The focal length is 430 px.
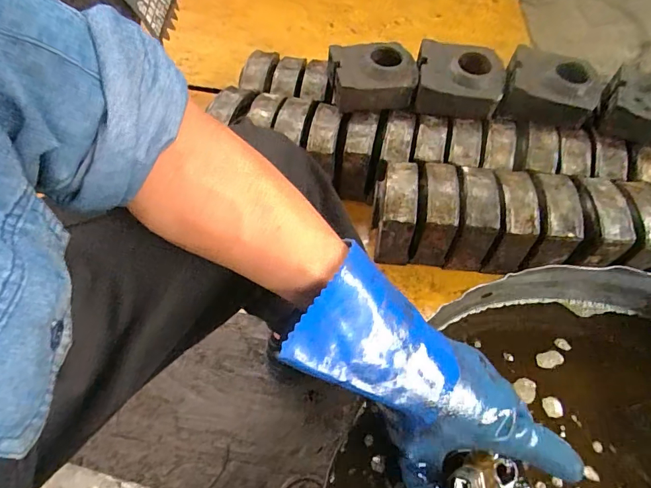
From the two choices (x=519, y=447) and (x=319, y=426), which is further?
(x=319, y=426)

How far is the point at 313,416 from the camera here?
2.470 ft

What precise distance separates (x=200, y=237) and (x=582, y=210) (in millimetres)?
810

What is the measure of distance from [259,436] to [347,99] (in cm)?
71.3

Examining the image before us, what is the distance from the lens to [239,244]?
0.299 metres

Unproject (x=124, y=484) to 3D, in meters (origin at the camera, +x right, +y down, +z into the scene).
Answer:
(-0.329, 0.393, 0.695)

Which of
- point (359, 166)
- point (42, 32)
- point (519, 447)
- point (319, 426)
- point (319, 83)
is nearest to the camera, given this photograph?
point (42, 32)

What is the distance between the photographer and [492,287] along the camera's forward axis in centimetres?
47.2

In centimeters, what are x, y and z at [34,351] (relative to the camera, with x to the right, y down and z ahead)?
(-15.0, 5.5, 22.0)

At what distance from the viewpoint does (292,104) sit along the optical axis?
1012mm

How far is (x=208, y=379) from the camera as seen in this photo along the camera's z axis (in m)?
0.805

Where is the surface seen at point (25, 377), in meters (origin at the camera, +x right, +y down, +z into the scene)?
(-0.150, 0.067, 0.213)

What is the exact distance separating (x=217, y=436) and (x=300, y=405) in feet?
0.496

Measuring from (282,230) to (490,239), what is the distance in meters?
0.649

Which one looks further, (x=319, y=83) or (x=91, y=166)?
(x=319, y=83)

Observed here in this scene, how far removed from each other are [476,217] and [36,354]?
739 millimetres

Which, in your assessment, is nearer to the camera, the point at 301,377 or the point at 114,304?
the point at 114,304

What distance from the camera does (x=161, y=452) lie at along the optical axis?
72.8cm

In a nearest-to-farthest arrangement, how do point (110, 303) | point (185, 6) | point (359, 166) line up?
point (110, 303), point (359, 166), point (185, 6)

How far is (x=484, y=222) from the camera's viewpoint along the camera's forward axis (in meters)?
0.808

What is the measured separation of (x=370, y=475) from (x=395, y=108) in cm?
79.5

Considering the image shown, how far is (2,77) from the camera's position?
0.198m

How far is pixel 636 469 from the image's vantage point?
430 millimetres
